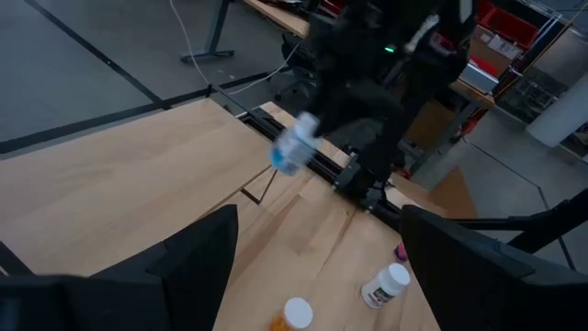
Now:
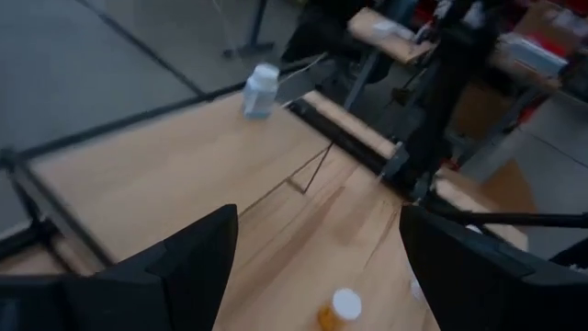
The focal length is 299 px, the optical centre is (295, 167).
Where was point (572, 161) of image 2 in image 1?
[507, 169]
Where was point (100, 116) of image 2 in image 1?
[40, 122]
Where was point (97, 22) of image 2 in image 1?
[38, 20]
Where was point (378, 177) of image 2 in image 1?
[332, 187]
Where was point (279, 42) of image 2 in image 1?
[239, 51]
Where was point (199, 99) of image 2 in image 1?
[155, 107]
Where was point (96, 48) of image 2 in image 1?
[37, 48]
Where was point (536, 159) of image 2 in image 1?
[477, 167]
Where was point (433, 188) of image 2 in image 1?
[383, 196]
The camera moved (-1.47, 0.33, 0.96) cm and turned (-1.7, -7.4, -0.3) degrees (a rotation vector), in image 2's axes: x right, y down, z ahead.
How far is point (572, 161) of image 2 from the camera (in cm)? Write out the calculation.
In image 1: (507, 169)
Lens distortion: small
Without the rotation = (507, 169) rotated by (1.7, 7.4, 0.3) degrees = (571, 161)
Disparity in x = 571 - 572 = -1 px, too small to triangulate
Estimated depth ≈ 380.9 cm
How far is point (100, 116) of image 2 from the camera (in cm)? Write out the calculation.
In image 1: (40, 122)
Lens distortion: small
Without the rotation = (40, 122) rotated by (1.7, 7.4, 0.3) degrees = (100, 116)
Disparity in x = 100 - 100 = 0 px, too small to triangulate
Estimated depth ≈ 183.5 cm
